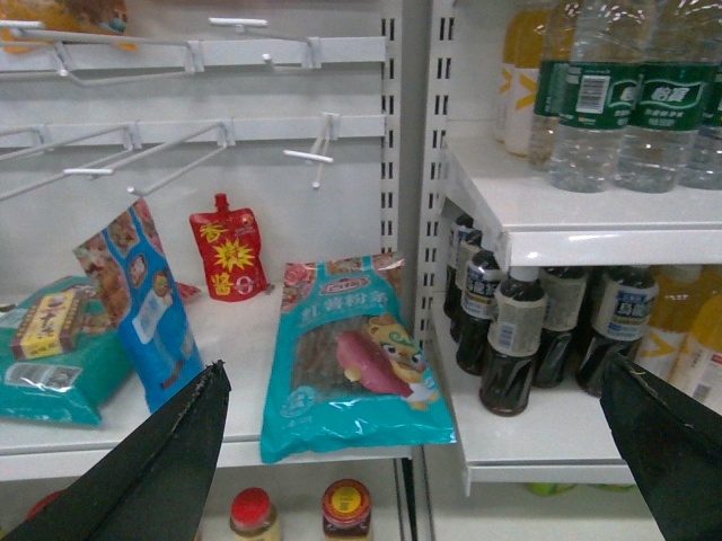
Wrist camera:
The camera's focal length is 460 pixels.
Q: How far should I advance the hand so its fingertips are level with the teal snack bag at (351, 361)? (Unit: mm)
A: around 337 mm
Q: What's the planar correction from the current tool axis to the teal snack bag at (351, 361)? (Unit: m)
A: left by 0.029 m; down by 0.282 m
